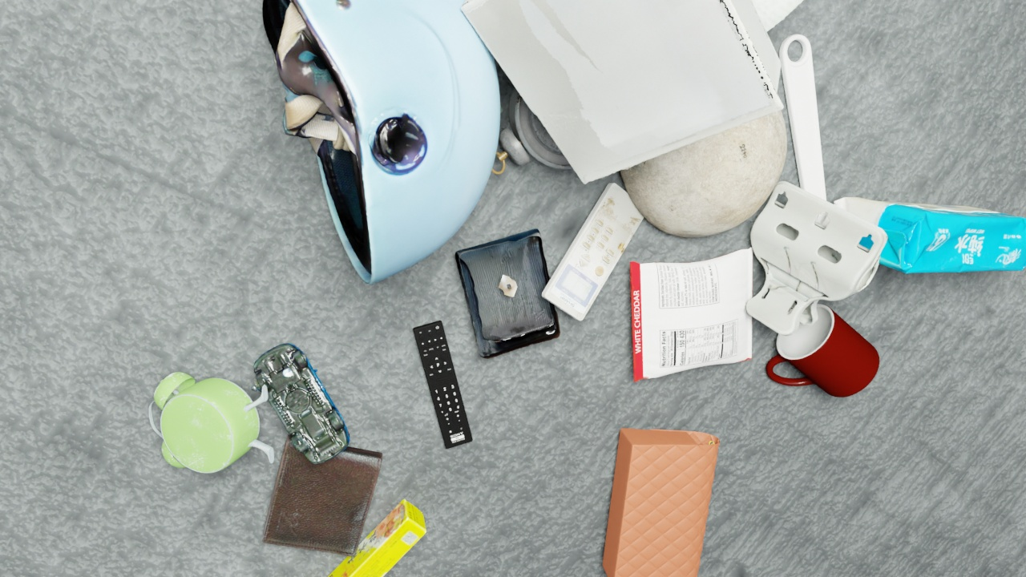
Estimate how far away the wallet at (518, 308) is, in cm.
73.9
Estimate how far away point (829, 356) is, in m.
0.79
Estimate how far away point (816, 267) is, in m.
0.72
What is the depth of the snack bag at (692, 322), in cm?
78.6
